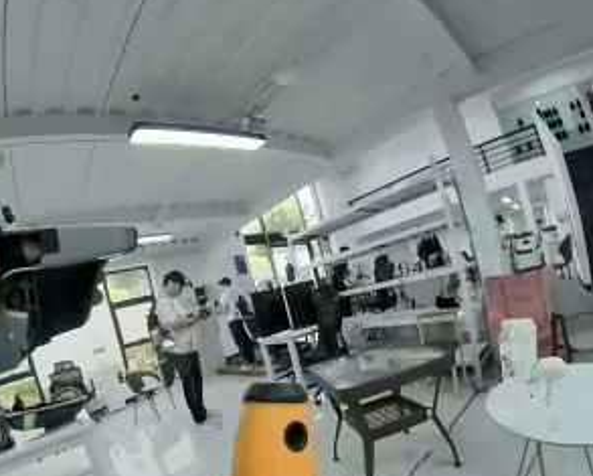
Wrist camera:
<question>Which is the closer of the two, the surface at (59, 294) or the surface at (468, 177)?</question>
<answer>the surface at (59, 294)</answer>
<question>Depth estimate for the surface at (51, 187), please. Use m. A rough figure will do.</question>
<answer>2.9 m</answer>
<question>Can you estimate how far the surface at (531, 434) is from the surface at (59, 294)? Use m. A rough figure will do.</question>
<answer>0.9 m</answer>
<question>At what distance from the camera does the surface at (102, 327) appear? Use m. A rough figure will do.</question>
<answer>5.1 m</answer>
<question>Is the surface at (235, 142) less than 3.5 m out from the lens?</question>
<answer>yes</answer>
